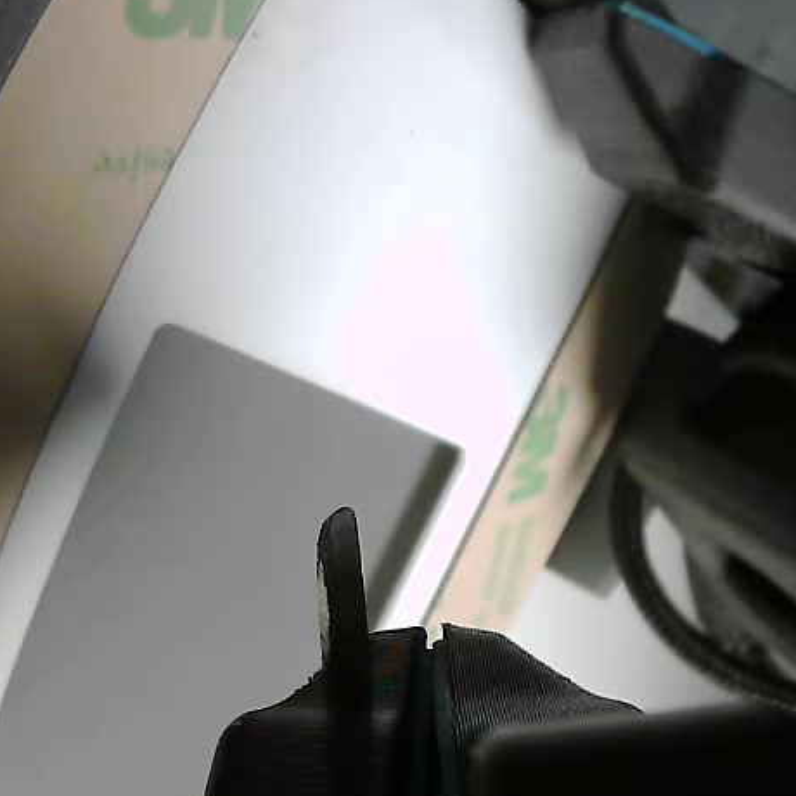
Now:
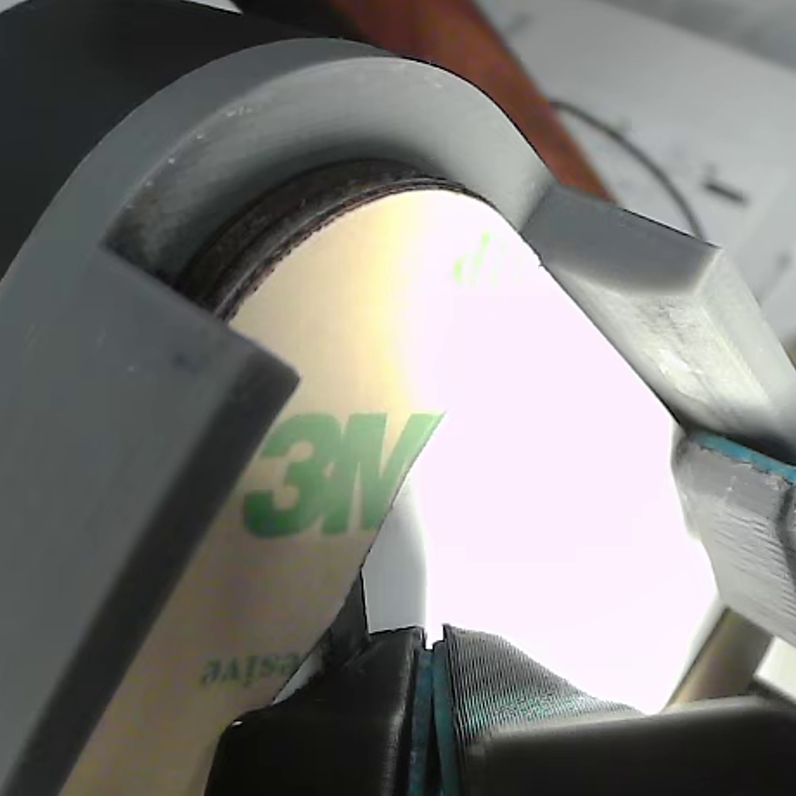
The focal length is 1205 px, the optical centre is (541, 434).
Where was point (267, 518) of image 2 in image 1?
[144, 17]
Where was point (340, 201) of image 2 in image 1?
out of view
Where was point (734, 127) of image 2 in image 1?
out of view
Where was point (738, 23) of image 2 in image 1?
out of view
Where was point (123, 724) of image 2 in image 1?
[23, 202]
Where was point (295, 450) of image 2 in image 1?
out of view
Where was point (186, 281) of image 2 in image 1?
out of view
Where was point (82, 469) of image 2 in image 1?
out of view
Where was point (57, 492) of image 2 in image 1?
out of view
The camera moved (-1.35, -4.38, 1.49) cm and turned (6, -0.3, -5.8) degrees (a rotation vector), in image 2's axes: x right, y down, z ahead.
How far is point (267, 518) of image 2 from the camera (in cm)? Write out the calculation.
In image 1: (144, 17)
Lens distortion: too large to triangulate
Estimated depth ≈ 10.3 cm
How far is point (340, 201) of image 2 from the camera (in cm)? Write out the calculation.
In image 1: out of view, so can't triangulate
Estimated depth ≈ 9.5 cm
